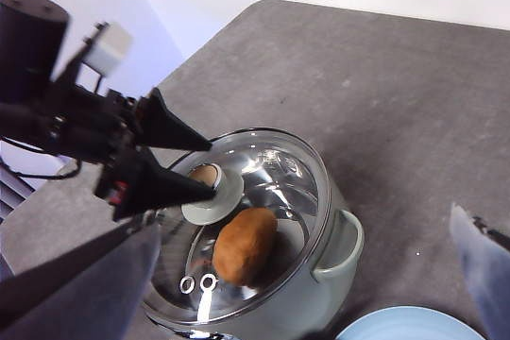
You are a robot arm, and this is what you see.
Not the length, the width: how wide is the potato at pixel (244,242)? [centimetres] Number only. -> 6.1
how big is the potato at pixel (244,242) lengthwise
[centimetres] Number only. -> 8.9
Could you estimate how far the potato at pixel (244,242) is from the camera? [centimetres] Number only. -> 47.4
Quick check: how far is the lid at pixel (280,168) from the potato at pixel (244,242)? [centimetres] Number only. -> 10.5
